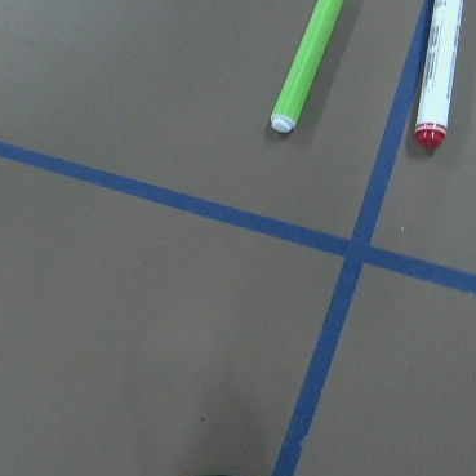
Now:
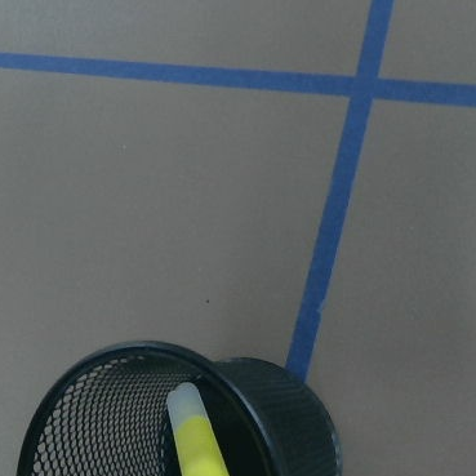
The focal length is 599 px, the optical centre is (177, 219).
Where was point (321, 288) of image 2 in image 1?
[305, 424]
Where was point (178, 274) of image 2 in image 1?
[178, 390]
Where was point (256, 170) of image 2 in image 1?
[257, 307]
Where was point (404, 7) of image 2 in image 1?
[397, 187]
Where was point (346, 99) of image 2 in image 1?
[341, 259]
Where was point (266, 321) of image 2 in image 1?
[253, 447]
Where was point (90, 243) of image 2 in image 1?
[98, 347]
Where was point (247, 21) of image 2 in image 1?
[261, 170]
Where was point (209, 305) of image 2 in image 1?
[204, 424]
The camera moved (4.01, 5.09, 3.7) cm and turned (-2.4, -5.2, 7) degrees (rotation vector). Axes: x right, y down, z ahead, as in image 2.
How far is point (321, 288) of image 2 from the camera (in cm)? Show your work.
In image 1: (305, 424)
Lens distortion: small
Without the rotation = (305, 424) rotated by (2.4, 5.2, -7) degrees = (384, 381)
Parallax in y = 381 - 288 = 93 px
Pixels from centre = 381 - 219 = 162 px
Depth = (focal length * move down - pixels from centre * move ahead) / parallax = (599 * 5.09 - 162 * 3.7) / 93 = (3048.91 - 599.4) / 93 = 2449.51 / 93 = 26.3 cm
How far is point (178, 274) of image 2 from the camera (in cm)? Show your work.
In image 1: (178, 390)
Lens distortion: small
Without the rotation = (178, 390) rotated by (2.4, 5.2, -7) degrees = (251, 359)
Parallax in y = 359 - 274 = 85 px
Pixels from centre = 359 - 219 = 140 px
Depth = (focal length * move down - pixels from centre * move ahead) / parallax = (599 * 5.09 - 140 * 3.7) / 85 = (3048.91 - 518) / 85 = 2530.91 / 85 = 29.8 cm
